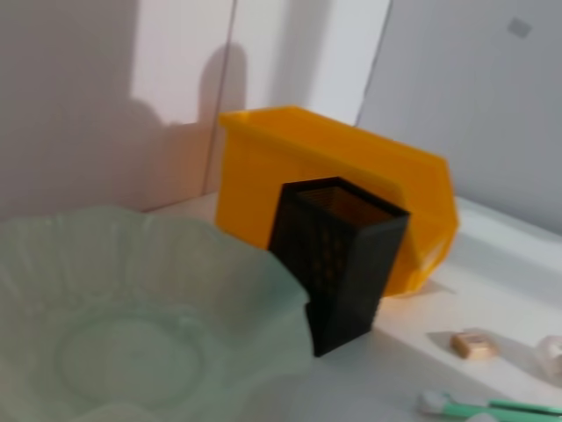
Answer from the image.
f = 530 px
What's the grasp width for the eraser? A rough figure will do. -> 3cm
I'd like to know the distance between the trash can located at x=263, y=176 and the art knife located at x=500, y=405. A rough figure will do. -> 27cm
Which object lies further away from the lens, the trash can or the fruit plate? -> The trash can
